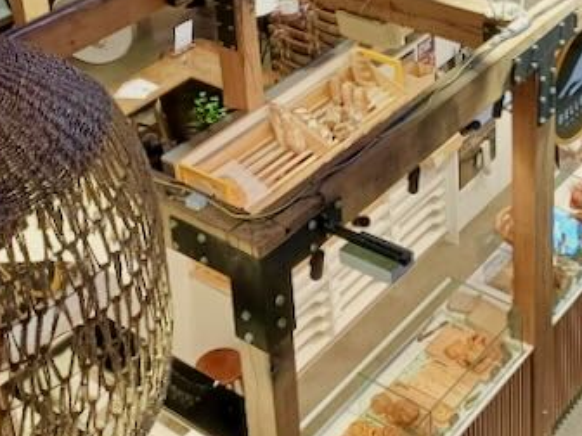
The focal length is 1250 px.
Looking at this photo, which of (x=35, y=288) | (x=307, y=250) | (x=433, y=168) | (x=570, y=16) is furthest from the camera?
(x=433, y=168)

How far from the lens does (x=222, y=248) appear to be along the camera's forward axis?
13.0 ft

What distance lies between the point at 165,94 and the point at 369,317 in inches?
130

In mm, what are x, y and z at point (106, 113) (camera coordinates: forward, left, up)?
(1954, 287, 163)

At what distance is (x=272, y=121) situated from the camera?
6574mm

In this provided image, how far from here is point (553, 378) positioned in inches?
248

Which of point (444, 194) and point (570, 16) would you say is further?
point (444, 194)

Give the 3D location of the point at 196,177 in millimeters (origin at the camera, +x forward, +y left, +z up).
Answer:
(6164, 461, 201)

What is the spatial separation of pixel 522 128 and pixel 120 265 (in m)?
3.72

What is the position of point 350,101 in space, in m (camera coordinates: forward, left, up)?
(6.94, -0.33, 0.65)

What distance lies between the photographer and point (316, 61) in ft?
23.8

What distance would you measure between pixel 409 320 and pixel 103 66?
3.75 metres

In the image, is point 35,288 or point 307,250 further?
point 307,250

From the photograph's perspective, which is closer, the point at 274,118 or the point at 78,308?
the point at 78,308

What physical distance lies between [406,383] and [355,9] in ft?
5.68

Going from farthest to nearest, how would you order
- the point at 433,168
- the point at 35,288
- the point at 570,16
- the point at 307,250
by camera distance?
the point at 433,168 → the point at 570,16 → the point at 307,250 → the point at 35,288

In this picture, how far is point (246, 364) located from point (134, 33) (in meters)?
4.88

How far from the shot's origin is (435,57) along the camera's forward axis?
24.4 ft

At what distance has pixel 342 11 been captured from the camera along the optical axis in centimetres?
561

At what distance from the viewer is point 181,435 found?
519cm

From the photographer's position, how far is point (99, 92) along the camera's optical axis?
200 centimetres

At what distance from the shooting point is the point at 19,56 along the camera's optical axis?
78.2 inches

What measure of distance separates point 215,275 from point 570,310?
1.83 metres
